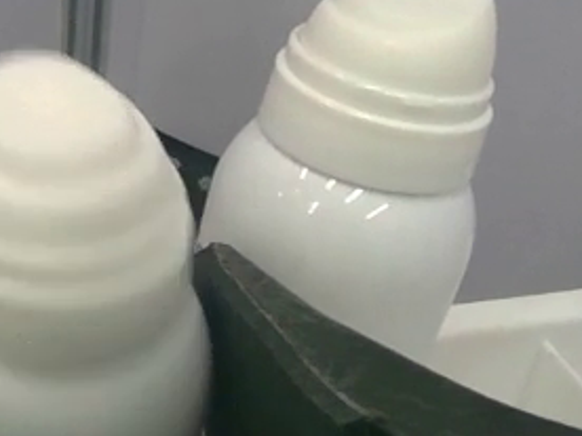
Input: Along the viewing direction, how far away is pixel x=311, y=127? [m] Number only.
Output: 0.127
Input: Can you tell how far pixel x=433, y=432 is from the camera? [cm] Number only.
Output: 7.8
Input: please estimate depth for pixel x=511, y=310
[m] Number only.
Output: 0.246
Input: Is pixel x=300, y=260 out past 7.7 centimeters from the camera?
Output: yes
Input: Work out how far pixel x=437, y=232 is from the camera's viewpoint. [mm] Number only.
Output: 132
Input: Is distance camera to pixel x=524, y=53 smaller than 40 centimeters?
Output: no
